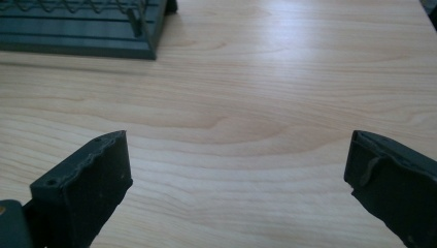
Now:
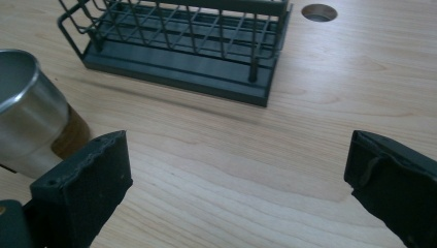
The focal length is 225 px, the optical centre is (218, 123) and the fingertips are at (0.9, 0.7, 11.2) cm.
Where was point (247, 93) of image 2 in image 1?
[132, 48]
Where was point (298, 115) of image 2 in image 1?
[185, 62]
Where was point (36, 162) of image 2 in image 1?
out of view
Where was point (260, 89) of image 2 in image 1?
[144, 42]
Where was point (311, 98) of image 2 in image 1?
[199, 47]
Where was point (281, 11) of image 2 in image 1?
out of view
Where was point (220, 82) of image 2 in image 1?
[106, 42]
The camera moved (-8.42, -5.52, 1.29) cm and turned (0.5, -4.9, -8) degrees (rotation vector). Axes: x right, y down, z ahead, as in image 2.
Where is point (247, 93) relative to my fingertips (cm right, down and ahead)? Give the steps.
Match in image 1: (132, 48)
Lens distortion: small
Without the rotation = (132, 48) rotated by (-0.5, 4.9, 8) degrees = (164, 43)
Shift in x = 164 - 247 = -83 px
Pixels from centre = 164 - 218 = -54 px
Depth = (focal length * move right - pixels from centre * move ahead) / shift = (225 * (-8.42) - (-54) * 1.29) / (-83) = (-1894.5 - (-69.66)) / (-83) = -1824.84 / (-83) = 22.0 cm
Right of the camera = (x - centre x) * depth / focal length = (247 - 218) * 22.0 / 225 = 2.8 cm
Down from the camera = (y - centre y) * depth / focal length = (93 - 123) * 22.0 / 225 = -2.9 cm
Offset = (right, down, depth) - fingertips = (2.8, -2.9, 22.0) - (0.9, 0.7, 11.2) = (1.9, -3.6, 10.8) cm
If I closed now, would that point be between the fingertips? no
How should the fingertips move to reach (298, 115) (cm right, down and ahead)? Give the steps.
Match in image 1: (185, 62)
Lens distortion: small
Without the rotation = (185, 62) rotated by (-0.5, 4.9, 8) degrees = (213, 62)
Shift in x = 213 - 298 = -85 px
Pixels from centre = 213 - 218 = -5 px
Depth = (focal length * move right - pixels from centre * move ahead) / shift = (225 * (-8.42) - (-5) * 1.29) / (-85) = (-1894.5 - (-6.45)) / (-85) = -1888.05 / (-85) = 22.2 cm
Right of the camera = (x - centre x) * depth / focal length = (298 - 218) * 22.2 / 225 = 7.9 cm
Down from the camera = (y - centre y) * depth / focal length = (115 - 123) * 22.2 / 225 = -0.8 cm
Offset = (right, down, depth) - fingertips = (7.9, -0.8, 22.2) - (0.9, 0.7, 11.2) = (7.0, -1.5, 11.0) cm
If I closed now, would that point be between the fingertips? no
